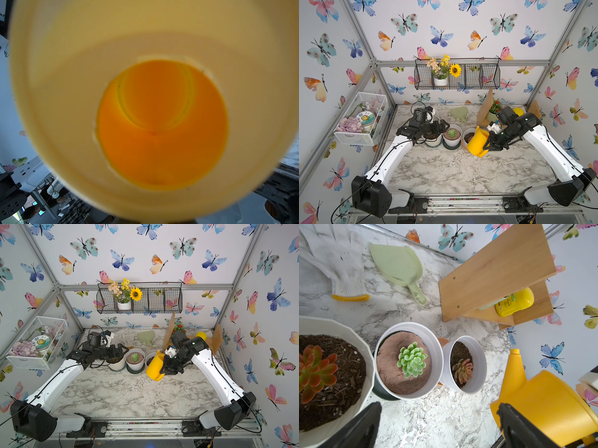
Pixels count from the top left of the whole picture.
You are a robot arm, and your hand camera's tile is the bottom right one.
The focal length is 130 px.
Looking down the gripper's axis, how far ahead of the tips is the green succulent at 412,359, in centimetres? 12.7 cm.
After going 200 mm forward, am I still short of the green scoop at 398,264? Yes.
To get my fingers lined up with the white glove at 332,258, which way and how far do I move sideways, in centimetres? 23.7 cm left.
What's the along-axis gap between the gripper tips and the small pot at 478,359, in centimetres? 23.0 cm.
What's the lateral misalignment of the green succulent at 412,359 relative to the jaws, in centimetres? 5.0 cm left.
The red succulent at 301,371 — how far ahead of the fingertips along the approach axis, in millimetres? 54 mm.
